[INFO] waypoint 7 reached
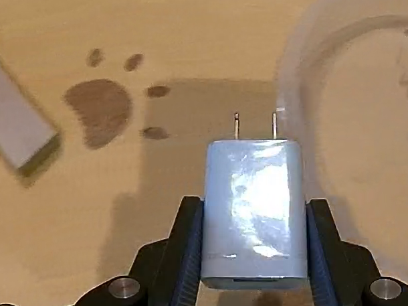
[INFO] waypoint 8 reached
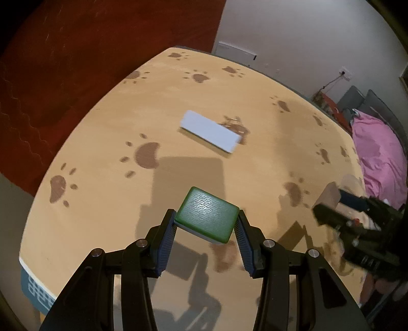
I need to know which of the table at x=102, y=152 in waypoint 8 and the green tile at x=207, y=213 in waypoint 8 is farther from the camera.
The table

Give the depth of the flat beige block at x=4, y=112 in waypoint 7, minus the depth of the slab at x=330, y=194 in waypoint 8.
2 inches

